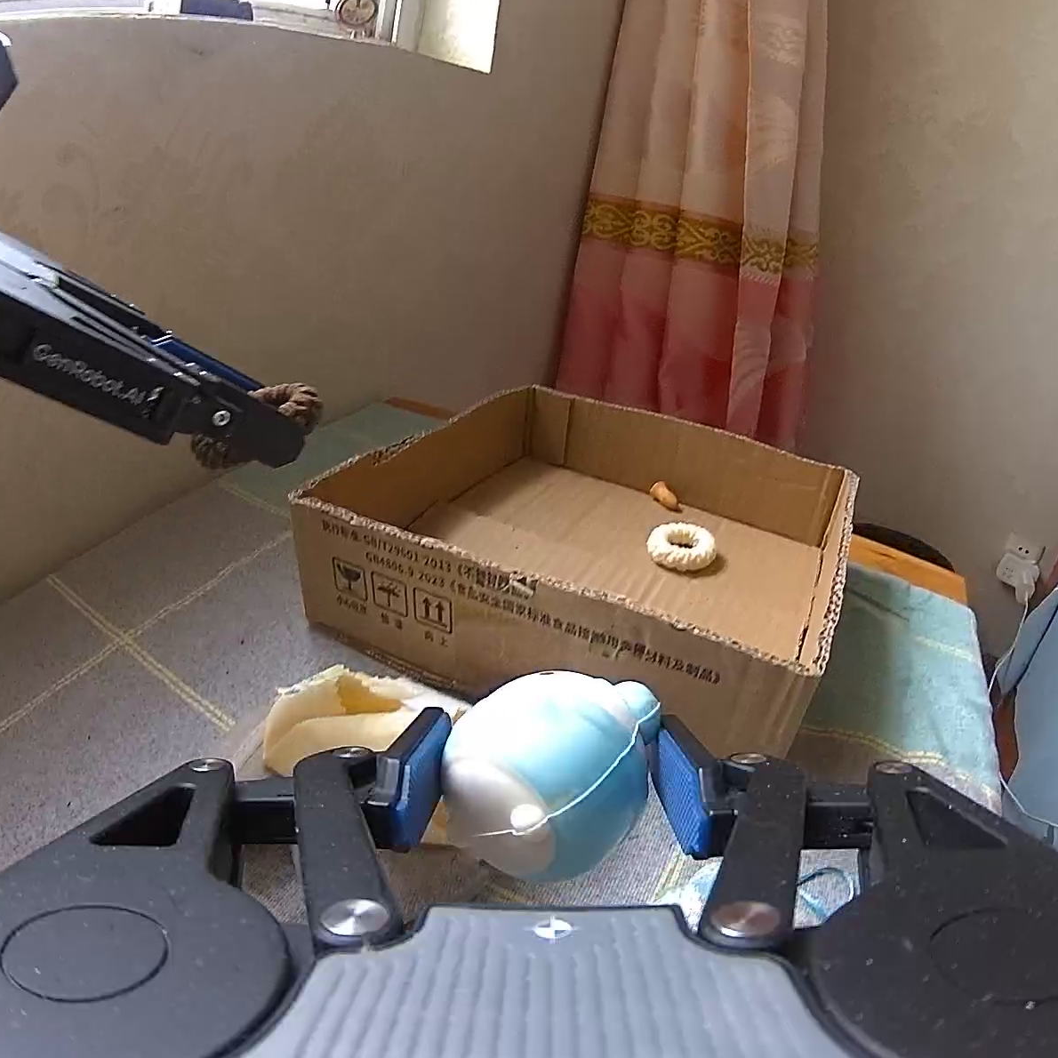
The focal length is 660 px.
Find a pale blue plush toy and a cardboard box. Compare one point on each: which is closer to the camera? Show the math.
Pale blue plush toy: at (541, 767), depth ≈ 11.1 cm
Cardboard box: at (477, 526), depth ≈ 40.6 cm
Depths: 11.1 < 40.6
Closer: pale blue plush toy
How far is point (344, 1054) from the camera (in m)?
0.038
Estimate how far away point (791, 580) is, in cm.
40.4
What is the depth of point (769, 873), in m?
0.064
